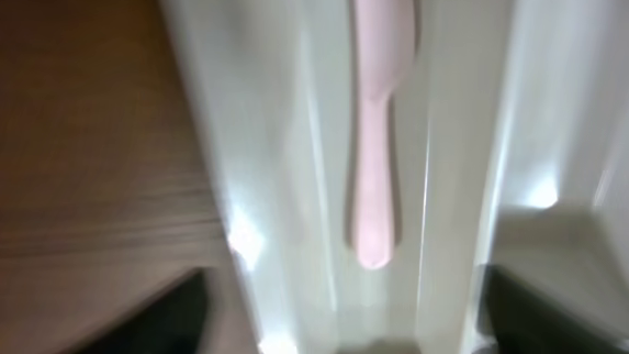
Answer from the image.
Input: What's the approach distance from the fingertips to the pale pink utensil? No need to be exact.
Output: About 8 centimeters.
Input: Is the pointing axis of your fingers within 4 centimeters of the pale pink utensil? Answer yes or no.
Output: No.
